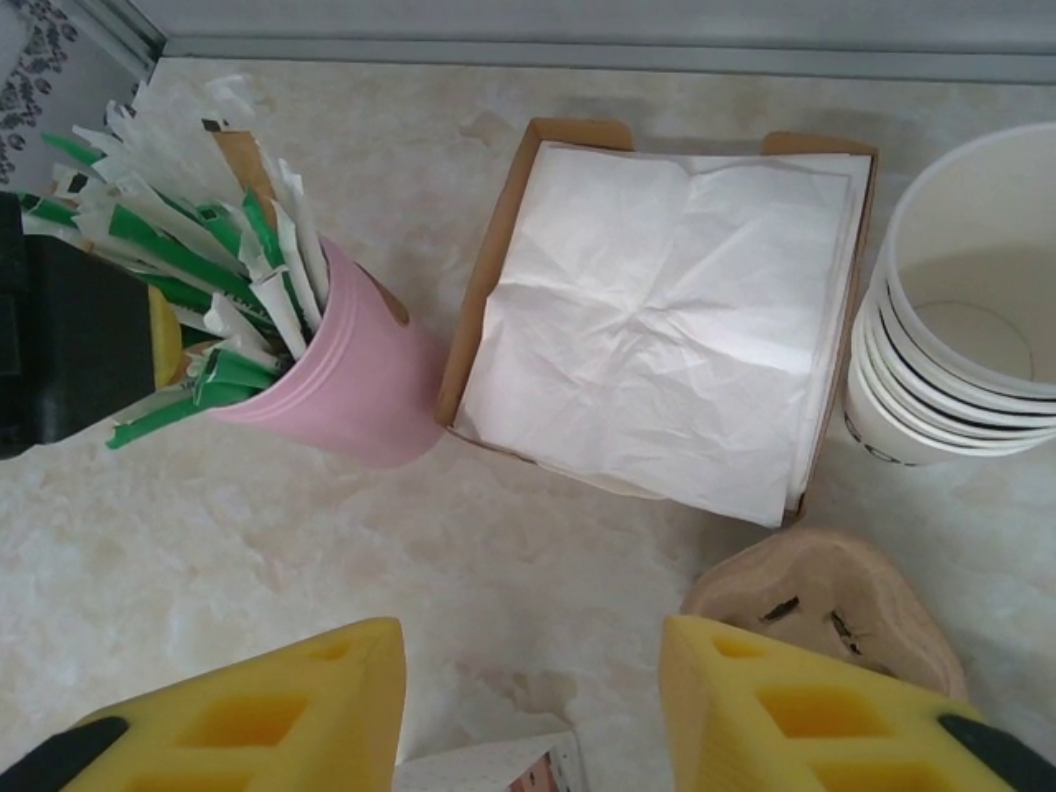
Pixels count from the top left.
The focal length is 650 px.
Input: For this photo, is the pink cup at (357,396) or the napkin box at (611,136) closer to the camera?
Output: The pink cup, I think.
